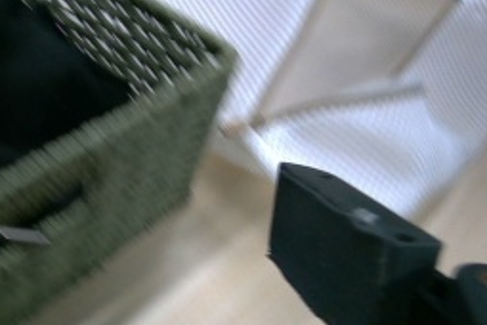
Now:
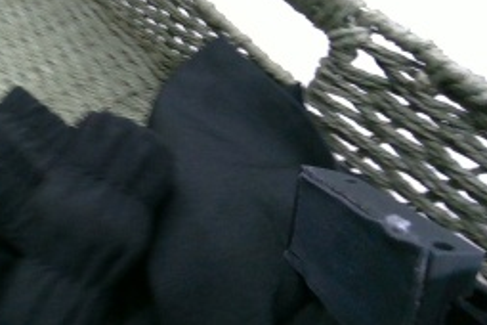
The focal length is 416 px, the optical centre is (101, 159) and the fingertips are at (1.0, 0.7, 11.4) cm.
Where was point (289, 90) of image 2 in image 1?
[43, 7]
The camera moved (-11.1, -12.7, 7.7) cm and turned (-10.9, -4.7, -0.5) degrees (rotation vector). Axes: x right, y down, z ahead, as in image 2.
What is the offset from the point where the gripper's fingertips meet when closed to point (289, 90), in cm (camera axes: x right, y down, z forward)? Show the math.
Match in image 1: (43, 7)
Lens distortion: small
Corrected for the turn = (43, 7) rotated by (10.9, 4.7, 0.5) degrees = (76, -89)
Shift in x = 76 - 289 = -213 px
Pixels from centre = 76 - 101 = -25 px
Depth = (focal length * move right - pixels from centre * move ahead) / shift = (416 * (-11.1) - (-25) * 7.7) / (-213) = (-4617.6 - (-192.5)) / (-213) = -4425.1 / (-213) = 20.8 cm
Right of the camera = (x - centre x) * depth / focal length = (289 - 101) * 20.8 / 416 = 9.4 cm
Down from the camera = (y - centre y) * depth / focal length = (90 - 159) * 20.8 / 416 = -3.5 cm
Offset = (right, down, depth) - fingertips = (9.4, -3.5, 20.8) - (1.0, 0.7, 11.4) = (8.4, -4.2, 9.4) cm
Would closing now pinch that exact spot? no
